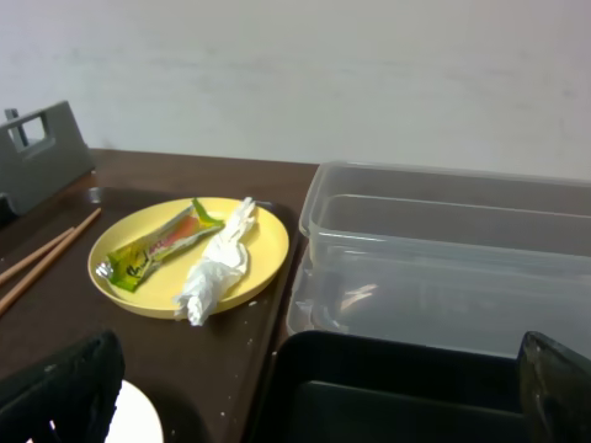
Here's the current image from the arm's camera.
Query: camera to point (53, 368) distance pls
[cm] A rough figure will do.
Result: Approximately 8 cm.
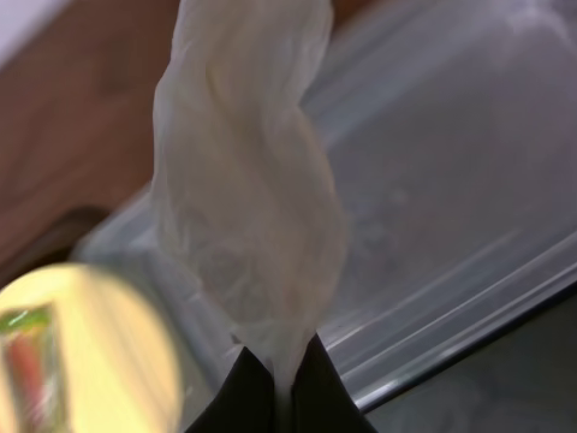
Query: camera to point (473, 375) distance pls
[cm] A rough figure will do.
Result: Approximately 25 cm.
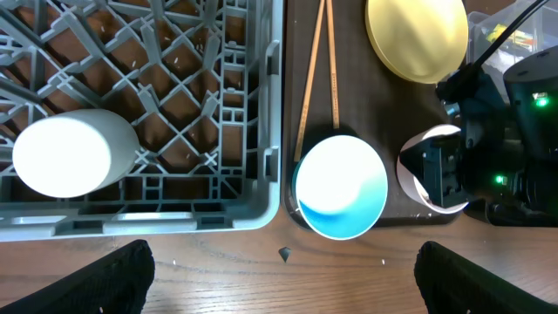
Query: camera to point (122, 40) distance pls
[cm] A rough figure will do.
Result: Approximately 29 cm.
